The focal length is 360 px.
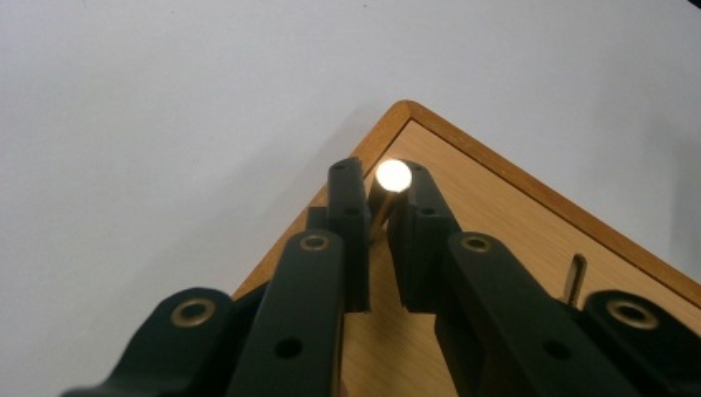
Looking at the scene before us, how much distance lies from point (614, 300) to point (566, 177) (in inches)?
5.39

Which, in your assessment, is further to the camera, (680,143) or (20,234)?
(680,143)

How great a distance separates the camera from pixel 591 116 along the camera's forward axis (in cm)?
20.5

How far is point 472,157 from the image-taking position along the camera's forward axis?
0.427ft

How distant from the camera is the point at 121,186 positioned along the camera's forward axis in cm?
11.6

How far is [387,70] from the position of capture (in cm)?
17.2

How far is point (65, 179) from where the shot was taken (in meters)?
0.112

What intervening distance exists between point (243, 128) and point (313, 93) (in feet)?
0.114

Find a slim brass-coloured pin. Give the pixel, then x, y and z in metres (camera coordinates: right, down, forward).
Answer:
(389, 186), at (0.010, -0.003, 0.092)

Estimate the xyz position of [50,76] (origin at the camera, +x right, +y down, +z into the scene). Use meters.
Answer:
(-0.105, -0.042, 0.124)

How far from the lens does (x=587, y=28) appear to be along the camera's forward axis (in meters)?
0.245

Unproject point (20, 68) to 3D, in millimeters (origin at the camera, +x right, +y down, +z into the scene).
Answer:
(-113, -45, 122)

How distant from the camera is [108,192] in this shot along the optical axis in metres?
0.114

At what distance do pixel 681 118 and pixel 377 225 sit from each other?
256mm

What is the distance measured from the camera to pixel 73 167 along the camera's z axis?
114 millimetres

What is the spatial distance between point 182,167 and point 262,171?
0.089ft

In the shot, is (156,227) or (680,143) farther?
(680,143)

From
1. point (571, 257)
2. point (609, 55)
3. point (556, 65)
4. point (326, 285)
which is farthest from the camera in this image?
point (609, 55)
